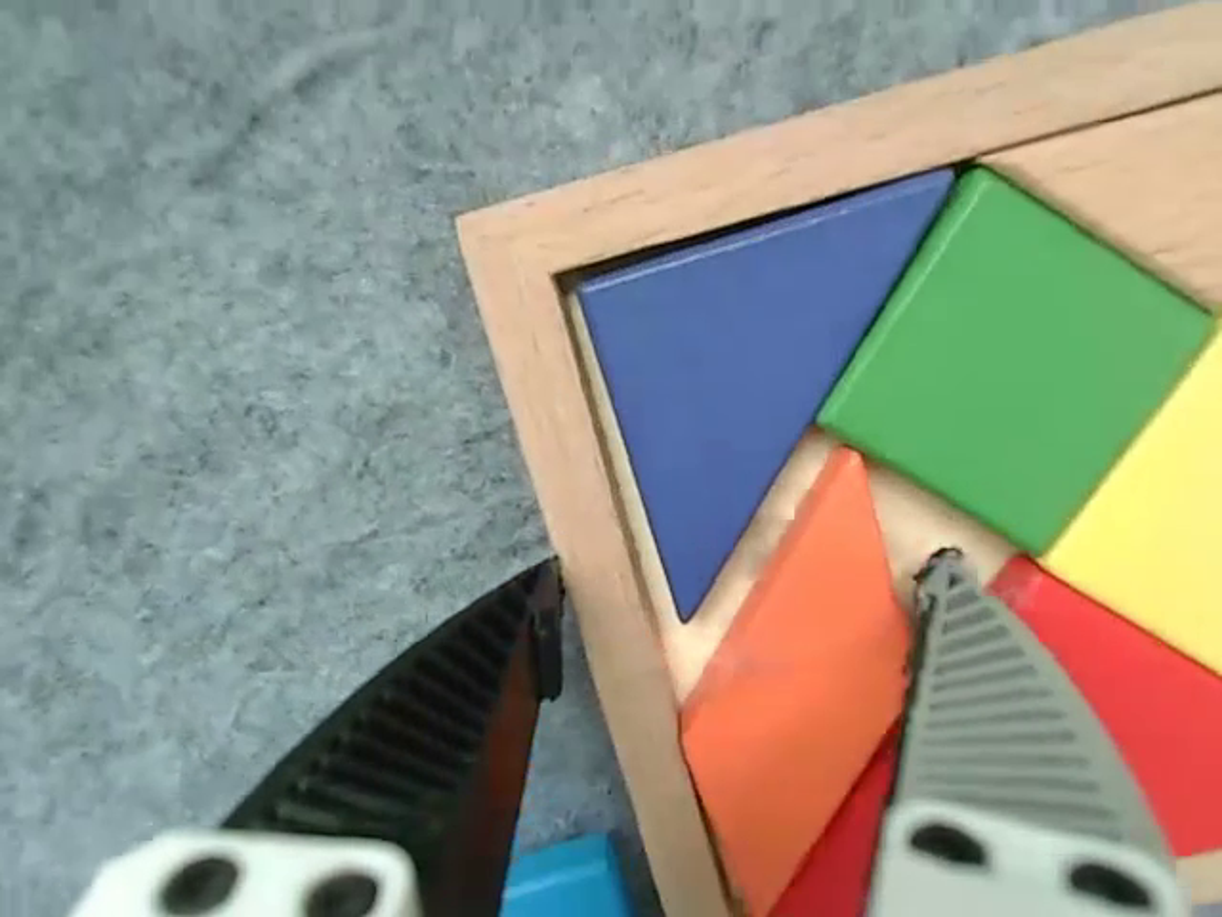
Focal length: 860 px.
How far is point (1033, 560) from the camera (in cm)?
11.5
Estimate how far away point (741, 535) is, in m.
0.115
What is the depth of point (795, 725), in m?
0.122
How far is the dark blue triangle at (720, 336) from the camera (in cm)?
11.0
